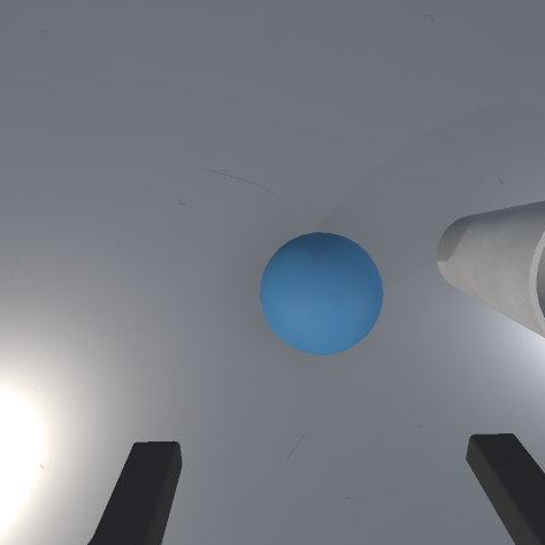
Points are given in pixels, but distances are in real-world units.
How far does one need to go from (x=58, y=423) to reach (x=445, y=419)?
24.4 cm

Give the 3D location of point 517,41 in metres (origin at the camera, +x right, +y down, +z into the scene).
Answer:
(0.146, -0.137, 0.232)

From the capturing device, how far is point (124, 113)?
0.722 ft

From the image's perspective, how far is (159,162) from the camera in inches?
8.87

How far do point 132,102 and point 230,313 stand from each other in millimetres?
130

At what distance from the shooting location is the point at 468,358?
0.26 meters

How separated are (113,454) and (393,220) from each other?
0.733ft

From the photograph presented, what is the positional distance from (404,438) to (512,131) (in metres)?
0.21

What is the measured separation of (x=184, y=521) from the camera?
0.844 ft

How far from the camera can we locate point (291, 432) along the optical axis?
25.5 centimetres

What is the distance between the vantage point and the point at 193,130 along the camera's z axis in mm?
224

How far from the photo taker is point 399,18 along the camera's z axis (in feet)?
0.74

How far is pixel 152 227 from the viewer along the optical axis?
0.23 m

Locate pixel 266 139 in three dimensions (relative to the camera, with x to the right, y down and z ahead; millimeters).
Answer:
(-4, -77, 228)

